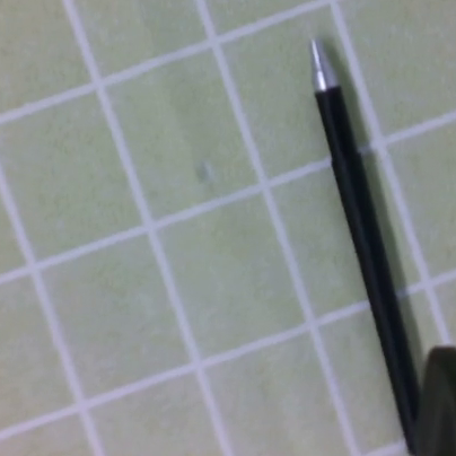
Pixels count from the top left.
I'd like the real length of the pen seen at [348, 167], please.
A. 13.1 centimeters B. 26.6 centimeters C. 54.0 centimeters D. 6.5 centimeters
A. 13.1 centimeters
